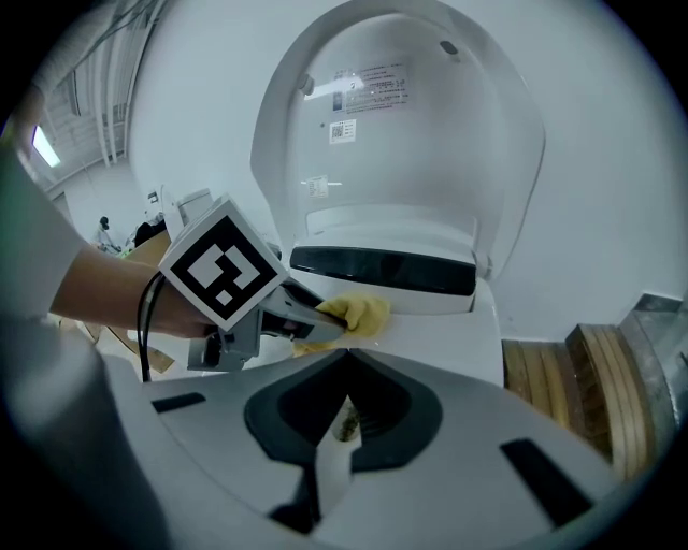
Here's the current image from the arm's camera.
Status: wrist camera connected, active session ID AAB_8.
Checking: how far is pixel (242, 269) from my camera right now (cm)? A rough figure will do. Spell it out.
Nine centimetres.

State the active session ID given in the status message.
The active session ID is AAB_8.

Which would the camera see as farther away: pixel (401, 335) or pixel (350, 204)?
Pixel (350, 204).

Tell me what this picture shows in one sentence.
A gripper with a black-and-white square marker holds a yellow cloth against a white toilet whose lid is up, while another gripper's jaws are seen in the foreground.

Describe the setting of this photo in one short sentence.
It is an indoor space with plain white walls and a toilet against one of them.

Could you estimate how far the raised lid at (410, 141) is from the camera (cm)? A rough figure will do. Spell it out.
Nineteen centimetres.

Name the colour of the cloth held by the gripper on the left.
Yellow.

